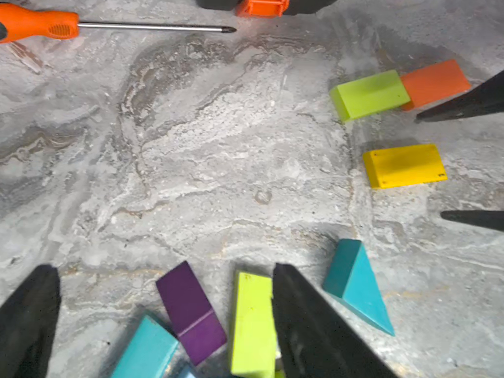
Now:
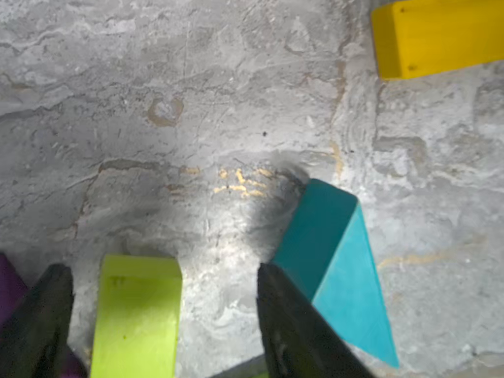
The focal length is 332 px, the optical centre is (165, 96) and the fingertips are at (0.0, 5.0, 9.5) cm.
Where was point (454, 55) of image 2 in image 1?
[405, 177]
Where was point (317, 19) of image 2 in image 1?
[335, 156]
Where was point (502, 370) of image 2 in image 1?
out of view
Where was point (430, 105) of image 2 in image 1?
[402, 204]
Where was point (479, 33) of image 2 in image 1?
[417, 167]
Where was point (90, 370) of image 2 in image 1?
[232, 331]
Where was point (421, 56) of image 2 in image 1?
[388, 176]
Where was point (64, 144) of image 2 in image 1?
[216, 209]
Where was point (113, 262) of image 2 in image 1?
[241, 272]
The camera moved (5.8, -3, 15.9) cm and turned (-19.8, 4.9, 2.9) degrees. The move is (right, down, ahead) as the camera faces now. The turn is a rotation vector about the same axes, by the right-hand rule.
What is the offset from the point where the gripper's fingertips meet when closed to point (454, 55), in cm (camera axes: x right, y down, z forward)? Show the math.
Match in image 1: (405, 177)
Lens distortion: small
Corrected for the turn = (405, 177) rotated by (19.8, -4.9, -2.9) degrees = (361, 49)
Disparity in x = 361 - 454 = -93 px
Pixels from centre = 361 - 165 = 196 px
Depth = (focal length × move right - pixels from centre × move ahead) / disparity = (332 × 5.8 - 196 × 15.9) / (-93) = (1925.6 - 3116.4) / (-93) = -1190.8 / (-93) = 12.8 cm
Right of the camera = (x - centre x) × depth / focal length = (454 - 165) × 12.8 / 332 = 11.1 cm
Down from the camera = (y - centre y) × depth / focal length = (55 - 96) × 12.8 / 332 = -1.6 cm
Offset = (right, down, depth) - fingertips = (11.1, -1.6, 12.8) - (0.0, 5.0, 9.5) = (11.1, -6.6, 3.3) cm
Between the fingers? no
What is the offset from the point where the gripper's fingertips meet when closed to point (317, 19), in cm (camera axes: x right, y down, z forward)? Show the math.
Match in image 1: (335, 156)
Lens distortion: small
Corrected for the turn = (335, 156) rotated by (19.8, -4.9, -2.9) degrees = (301, 32)
Disparity in x = 301 - 317 = -16 px
Pixels from centre = 301 - 165 = 136 px
Depth = (focal length × move right - pixels from centre × move ahead) / disparity = (332 × 5.8 - 136 × 15.9) / (-16) = (1925.6 - 2162.4) / (-16) = -236.8 / (-16) = 14.8 cm
Right of the camera ≈ 6.8 cm
Down from the camera ≈ -3.2 cm
Offset = (right, down, depth) - fingertips = (6.8, -3.2, 14.8) - (0.0, 5.0, 9.5) = (6.8, -8.2, 5.3) cm
Between the fingers? no
